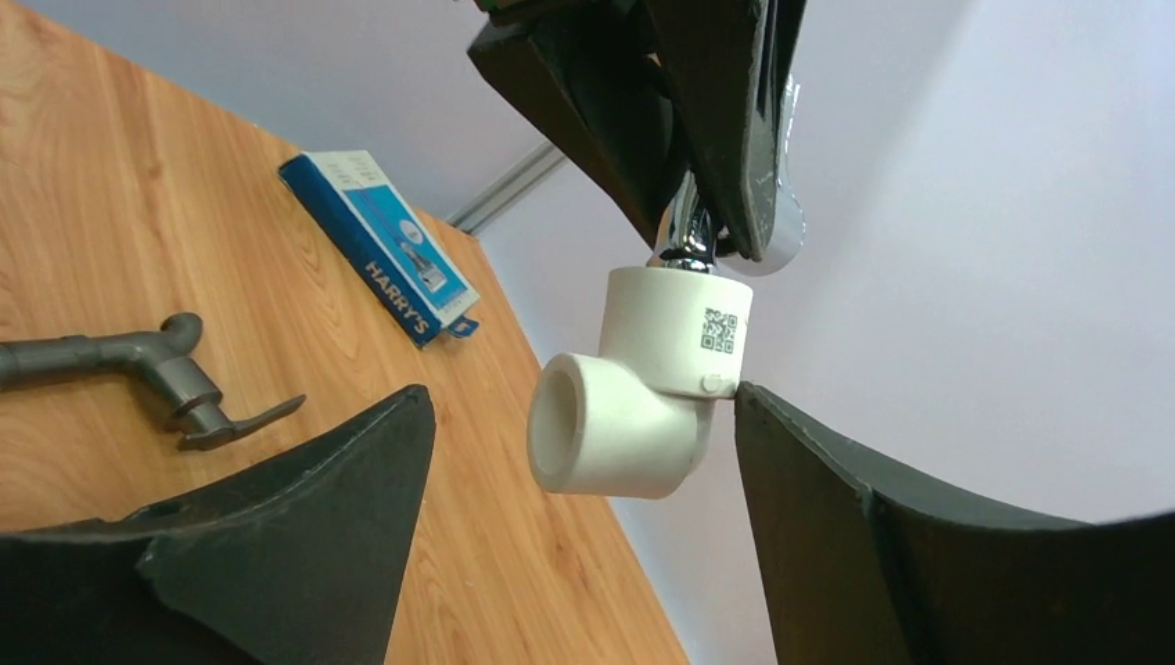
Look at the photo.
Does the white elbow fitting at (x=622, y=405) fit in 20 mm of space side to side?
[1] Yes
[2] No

[2] No

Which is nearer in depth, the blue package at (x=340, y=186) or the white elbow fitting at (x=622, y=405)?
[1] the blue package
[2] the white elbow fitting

[2] the white elbow fitting

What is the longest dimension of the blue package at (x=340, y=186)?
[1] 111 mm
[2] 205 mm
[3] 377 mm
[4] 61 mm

[2] 205 mm

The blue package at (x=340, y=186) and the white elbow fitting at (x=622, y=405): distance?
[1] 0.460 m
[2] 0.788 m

[1] 0.460 m

